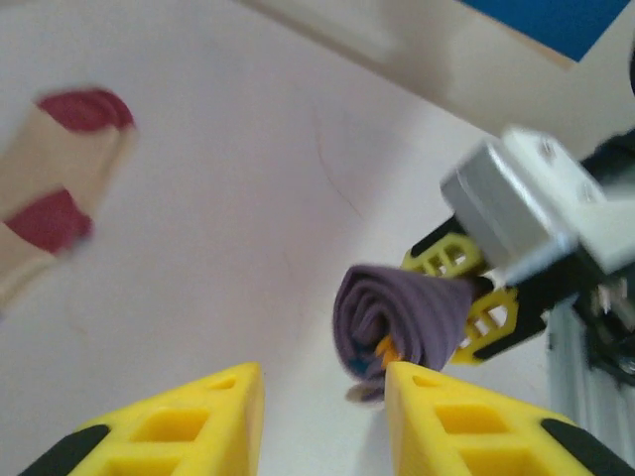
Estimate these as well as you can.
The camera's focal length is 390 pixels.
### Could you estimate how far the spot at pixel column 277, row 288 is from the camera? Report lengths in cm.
Roughly 32.4 cm.

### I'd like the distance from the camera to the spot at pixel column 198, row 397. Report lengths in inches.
Roughly 2.9 in.

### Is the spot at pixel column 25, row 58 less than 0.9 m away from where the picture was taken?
Yes.

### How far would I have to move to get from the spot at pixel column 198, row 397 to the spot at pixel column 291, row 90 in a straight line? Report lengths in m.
Roughly 0.499 m.

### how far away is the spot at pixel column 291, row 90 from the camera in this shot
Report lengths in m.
Roughly 0.518 m.

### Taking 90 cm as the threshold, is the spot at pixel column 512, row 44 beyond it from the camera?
No.

